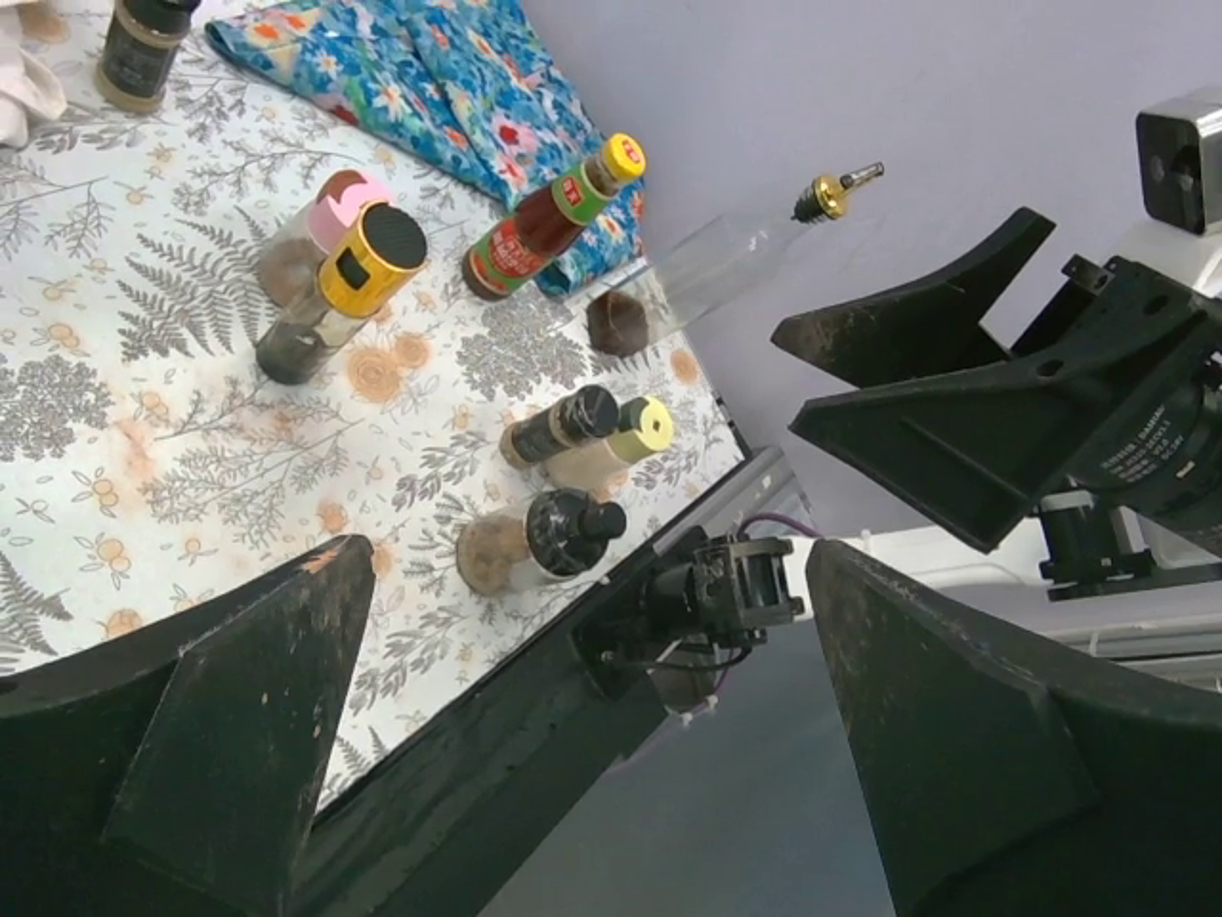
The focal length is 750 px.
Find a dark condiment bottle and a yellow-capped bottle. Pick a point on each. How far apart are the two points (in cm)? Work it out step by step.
Dark condiment bottle: at (545, 224), depth ≈ 57.2 cm
Yellow-capped bottle: at (379, 256), depth ≈ 38.6 cm
Offset in the image plane ≈ 10.6 cm
Depth offset = 57.2 − 38.6 = 18.6 cm
Straight-line distance = √(offset in the image plane² + depth offset²) = √(10.6² + 18.6²) = 21.4 cm
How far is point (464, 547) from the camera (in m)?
0.558
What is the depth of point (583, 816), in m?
0.576
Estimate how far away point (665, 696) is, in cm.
66.3
